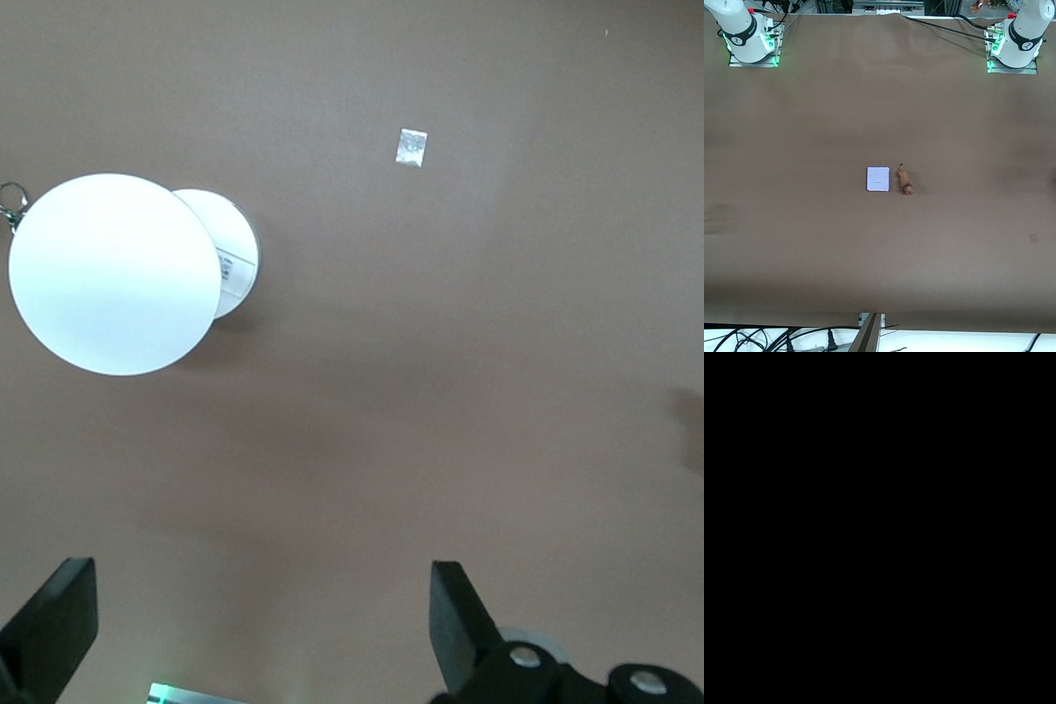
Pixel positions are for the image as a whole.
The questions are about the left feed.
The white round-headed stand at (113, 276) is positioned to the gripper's left.
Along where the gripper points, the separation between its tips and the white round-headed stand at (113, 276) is 167 mm.
